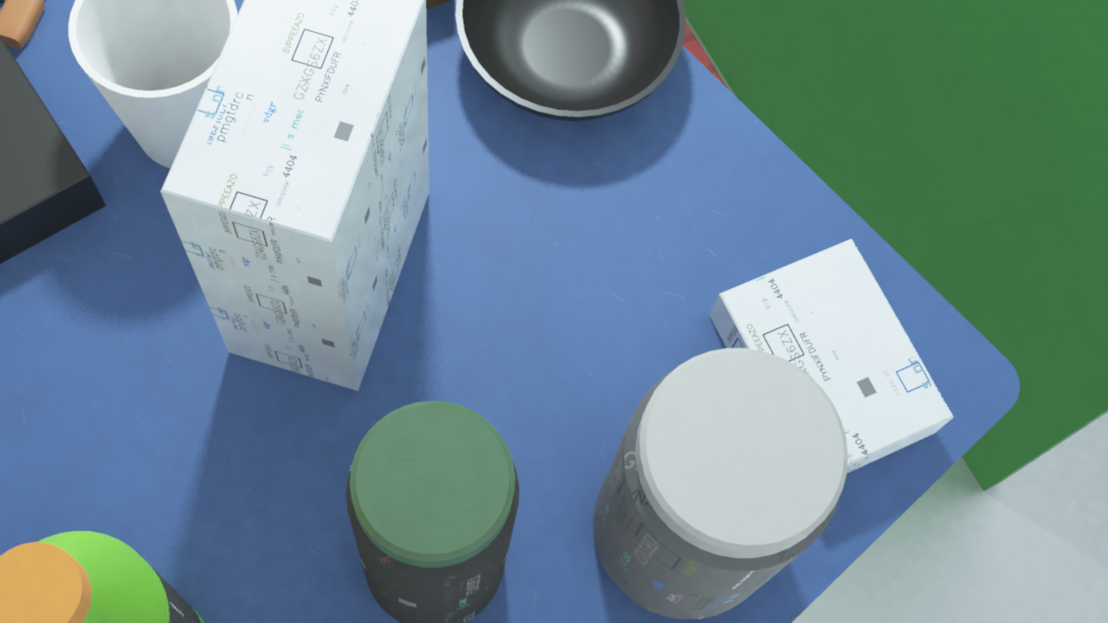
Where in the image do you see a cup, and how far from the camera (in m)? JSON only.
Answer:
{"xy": [151, 61], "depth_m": 0.662}

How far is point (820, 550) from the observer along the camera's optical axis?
62.8 cm

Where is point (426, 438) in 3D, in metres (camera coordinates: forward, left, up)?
(0.480, 0.043, -0.043)

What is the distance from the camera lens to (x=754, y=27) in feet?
4.444

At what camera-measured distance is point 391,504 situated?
472 mm

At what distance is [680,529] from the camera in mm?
491

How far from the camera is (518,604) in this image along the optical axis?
0.610 meters

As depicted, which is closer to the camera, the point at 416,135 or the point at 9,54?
the point at 416,135

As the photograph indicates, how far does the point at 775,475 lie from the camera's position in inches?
19.48

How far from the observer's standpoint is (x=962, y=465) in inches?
52.62

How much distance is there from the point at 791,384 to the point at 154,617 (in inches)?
9.25

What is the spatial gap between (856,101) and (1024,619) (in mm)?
494

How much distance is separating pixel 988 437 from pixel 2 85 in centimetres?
92.5

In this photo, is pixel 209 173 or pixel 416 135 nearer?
pixel 209 173

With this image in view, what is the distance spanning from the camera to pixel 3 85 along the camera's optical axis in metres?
0.642

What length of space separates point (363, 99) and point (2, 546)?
26.2cm

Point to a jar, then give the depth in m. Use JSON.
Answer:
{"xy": [718, 482], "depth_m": 0.492}

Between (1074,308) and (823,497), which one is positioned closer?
(823,497)

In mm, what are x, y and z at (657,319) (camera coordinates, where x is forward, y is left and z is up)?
(661, -48, -4)
